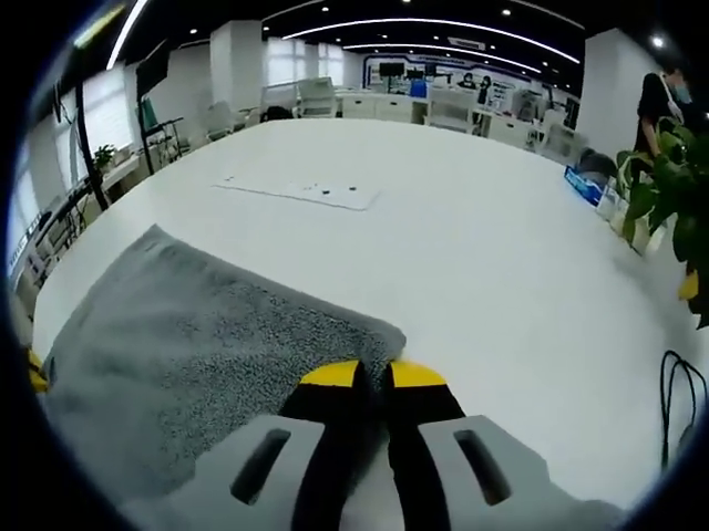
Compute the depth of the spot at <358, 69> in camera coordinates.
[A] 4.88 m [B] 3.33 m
[A] 4.88 m

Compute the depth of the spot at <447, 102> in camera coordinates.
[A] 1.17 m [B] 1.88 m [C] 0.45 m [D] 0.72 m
[B] 1.88 m

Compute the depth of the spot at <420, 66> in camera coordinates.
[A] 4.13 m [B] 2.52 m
[A] 4.13 m

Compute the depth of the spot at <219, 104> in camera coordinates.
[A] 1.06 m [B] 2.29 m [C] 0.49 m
[B] 2.29 m

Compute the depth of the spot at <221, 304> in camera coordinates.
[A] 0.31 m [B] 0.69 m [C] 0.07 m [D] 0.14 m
[D] 0.14 m

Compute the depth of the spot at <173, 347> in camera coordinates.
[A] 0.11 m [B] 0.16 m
[A] 0.11 m

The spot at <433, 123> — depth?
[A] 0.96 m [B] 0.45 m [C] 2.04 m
[C] 2.04 m

